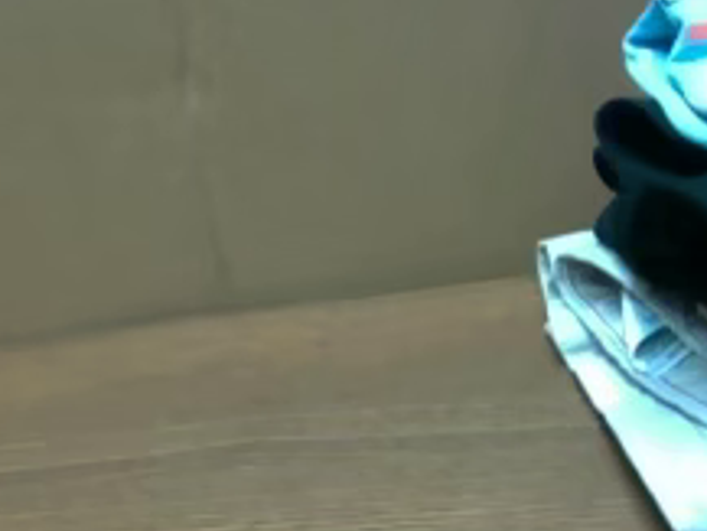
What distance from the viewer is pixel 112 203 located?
2.017ft

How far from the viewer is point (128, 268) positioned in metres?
0.633

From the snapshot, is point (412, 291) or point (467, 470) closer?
point (467, 470)

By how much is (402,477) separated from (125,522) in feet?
0.398

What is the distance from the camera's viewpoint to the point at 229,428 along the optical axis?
0.511 meters

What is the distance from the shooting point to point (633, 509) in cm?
42.0

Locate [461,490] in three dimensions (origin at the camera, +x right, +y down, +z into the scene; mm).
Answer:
(42, 92, 443)

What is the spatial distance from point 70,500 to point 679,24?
32.0 centimetres

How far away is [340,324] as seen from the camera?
608 mm

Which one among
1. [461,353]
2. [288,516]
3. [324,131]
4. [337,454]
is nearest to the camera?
[288,516]

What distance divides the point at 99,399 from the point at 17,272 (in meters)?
0.121

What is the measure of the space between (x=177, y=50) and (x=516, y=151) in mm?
193

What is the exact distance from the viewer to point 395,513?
43.3cm

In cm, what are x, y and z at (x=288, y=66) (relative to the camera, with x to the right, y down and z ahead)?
(-3.7, -10.7, 58.7)

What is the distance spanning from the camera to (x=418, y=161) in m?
0.612

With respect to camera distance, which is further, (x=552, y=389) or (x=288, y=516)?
(x=552, y=389)

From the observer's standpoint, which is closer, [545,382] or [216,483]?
[216,483]

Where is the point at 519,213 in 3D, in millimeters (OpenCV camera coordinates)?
(89, -28, 627)

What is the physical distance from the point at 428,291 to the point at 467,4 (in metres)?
0.159

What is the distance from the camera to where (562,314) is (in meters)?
0.543

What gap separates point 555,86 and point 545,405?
0.188 meters

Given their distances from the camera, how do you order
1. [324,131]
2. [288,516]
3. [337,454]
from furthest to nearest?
[324,131]
[337,454]
[288,516]

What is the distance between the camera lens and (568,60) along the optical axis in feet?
1.947
